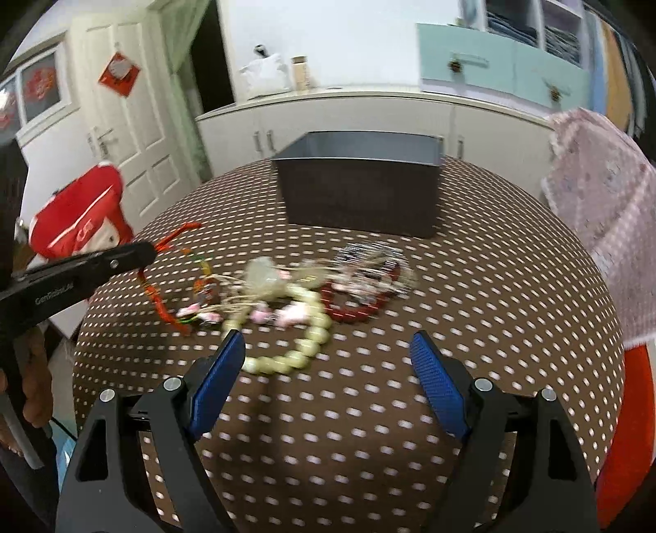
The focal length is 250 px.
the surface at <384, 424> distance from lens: 4 inches
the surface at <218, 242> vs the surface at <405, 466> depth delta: 6 inches
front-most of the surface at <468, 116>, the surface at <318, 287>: the surface at <318, 287>
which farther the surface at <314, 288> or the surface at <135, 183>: the surface at <135, 183>
